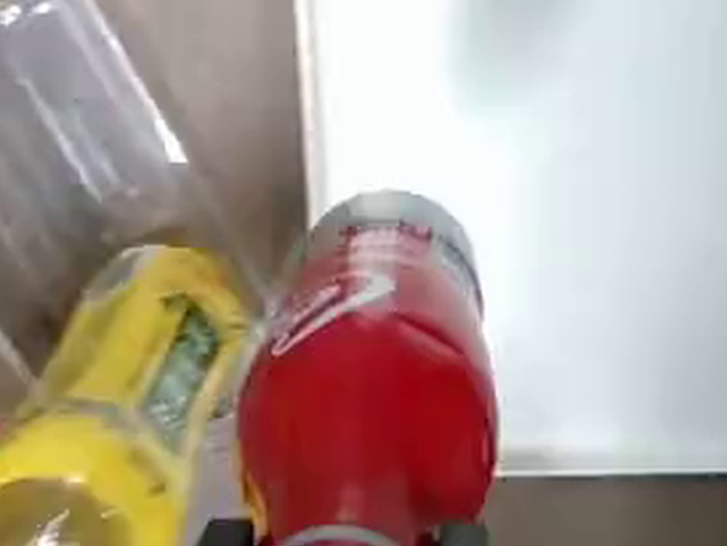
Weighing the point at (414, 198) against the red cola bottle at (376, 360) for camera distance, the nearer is the red cola bottle at (376, 360).
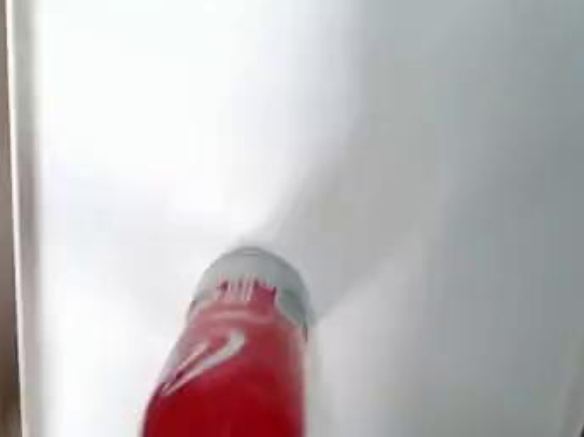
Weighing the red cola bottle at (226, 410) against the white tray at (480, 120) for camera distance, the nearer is the red cola bottle.
